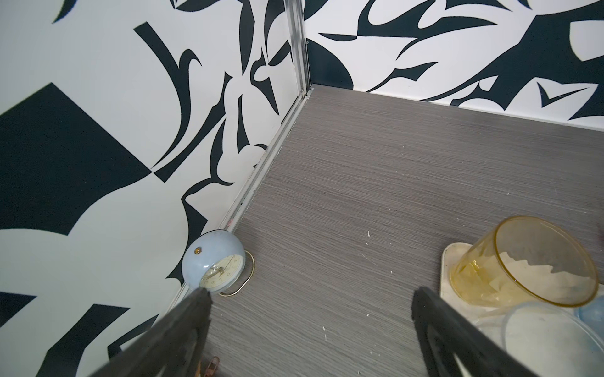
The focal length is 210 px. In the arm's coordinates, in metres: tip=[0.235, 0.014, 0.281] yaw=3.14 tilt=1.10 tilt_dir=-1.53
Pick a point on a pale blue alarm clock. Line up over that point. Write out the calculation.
Pale blue alarm clock: pixel (215, 255)
Spot straight below the gripper: (321, 332)
Gap right in the picture ≈ -0.142 m
Gap up in the picture ≈ 0.081 m
Picture right, in the arm's axes = (cos(yaw), sin(yaw)) = (cos(3.14), sin(3.14)) = (-1.000, 0.002)
Picture up, in the arm's axes = (-sin(yaw), cos(yaw)) = (-0.002, -1.000)
Move = gap right × picture right + gap up × picture up = -0.142 × (-1.000, 0.002) + 0.081 × (-0.002, -1.000) = (0.142, -0.081) m
New position = tip + move = (0.235, 0.014) + (0.142, -0.081) = (0.377, -0.067) m
Length of the move = √(0.142² + (-0.081)²) = 0.163 m
Already lined up (within 0.02 m)? 0.163 ≥ 0.02, so no
